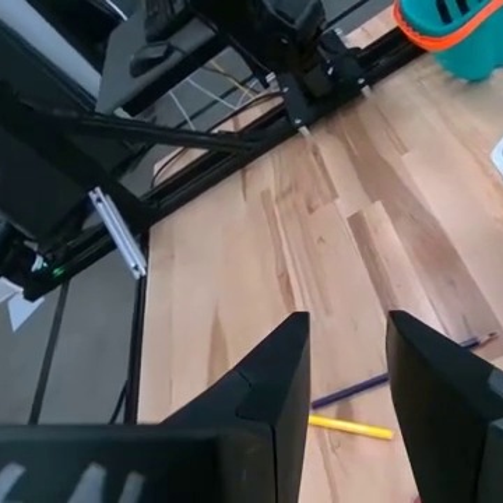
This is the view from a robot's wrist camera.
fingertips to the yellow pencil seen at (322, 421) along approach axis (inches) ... 8.9
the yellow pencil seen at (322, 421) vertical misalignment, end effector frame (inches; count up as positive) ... -8.9
